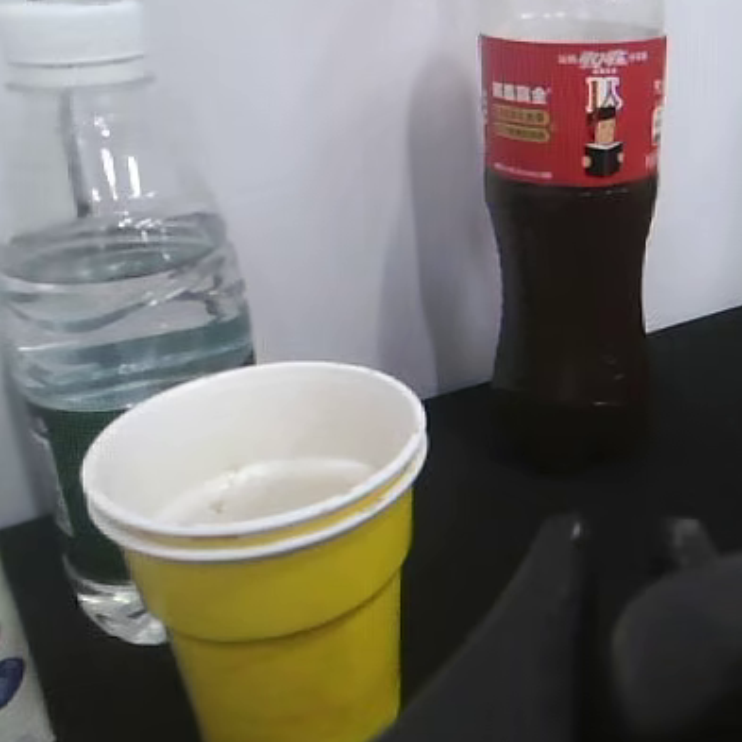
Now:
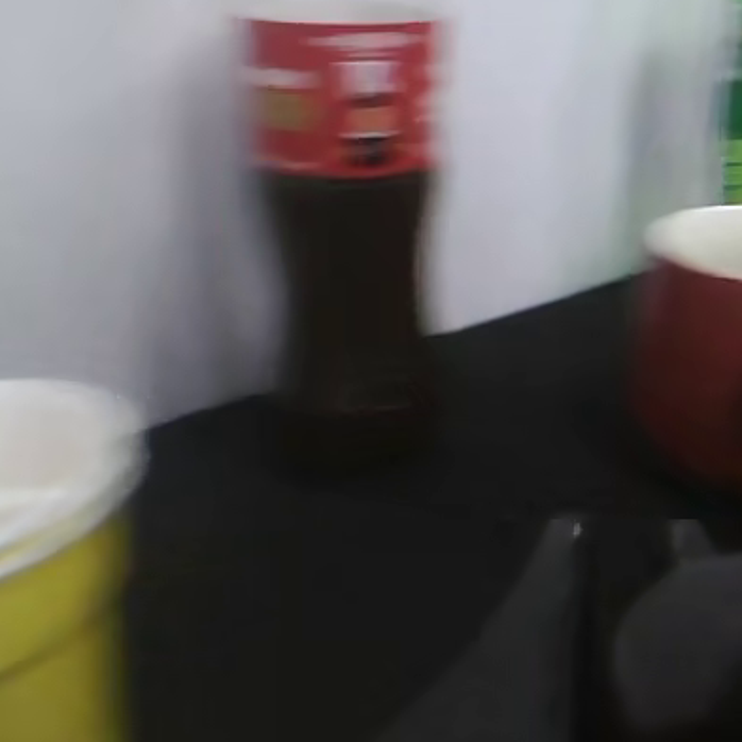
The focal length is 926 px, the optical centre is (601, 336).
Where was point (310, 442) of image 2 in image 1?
[530, 432]
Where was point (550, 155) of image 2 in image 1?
[736, 166]
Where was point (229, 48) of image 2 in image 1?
[464, 64]
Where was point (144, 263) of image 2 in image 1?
[382, 264]
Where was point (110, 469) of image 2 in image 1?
[410, 445]
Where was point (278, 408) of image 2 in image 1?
[499, 400]
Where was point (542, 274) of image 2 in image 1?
[722, 281]
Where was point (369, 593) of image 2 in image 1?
[597, 572]
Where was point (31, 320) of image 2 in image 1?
[289, 313]
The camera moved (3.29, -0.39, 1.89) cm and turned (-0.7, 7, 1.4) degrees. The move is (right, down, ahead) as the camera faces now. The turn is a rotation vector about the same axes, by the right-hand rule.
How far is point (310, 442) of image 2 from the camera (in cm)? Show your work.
In image 1: (530, 432)
Lens distortion: small
Corrected for the turn = (530, 432) rotated by (0.7, -7, -1.4) degrees = (417, 425)
Parallax in x = 417 − 310 = 107 px
Pixels from centre = 417 − 601 = -184 px
Depth = (focal length × move right − pixels from centre × move ahead) ÷ parallax = (926 × 3.29 − (-184) × 1.89) ÷ 107 = (3046.54 − (-347.76)) ÷ 107 = 3394.3 ÷ 107 = 31.7 cm
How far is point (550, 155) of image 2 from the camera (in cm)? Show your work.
In image 1: (736, 166)
Lens distortion: small
Corrected for the turn = (736, 166) rotated by (0.7, -7, -1.4) degrees = (618, 154)
Parallax in x = 618 − 550 = 68 px
Pixels from centre = 618 − 601 = 17 px
Depth = (focal length × move right − pixels from centre × move ahead) ÷ parallax = (926 × 3.29 − 17 × 1.89) ÷ 68 = (3046.54 − 32.13) ÷ 68 = 3014.41 ÷ 68 = 44.3 cm
